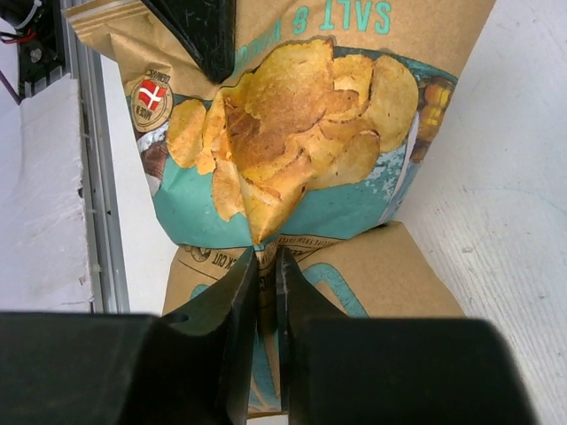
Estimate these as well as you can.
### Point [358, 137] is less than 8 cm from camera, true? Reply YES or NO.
NO

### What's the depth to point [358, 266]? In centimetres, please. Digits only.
16.2

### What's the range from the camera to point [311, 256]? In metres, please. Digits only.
0.158

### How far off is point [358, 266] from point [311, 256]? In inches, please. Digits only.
0.9

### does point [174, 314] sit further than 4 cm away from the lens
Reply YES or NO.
YES

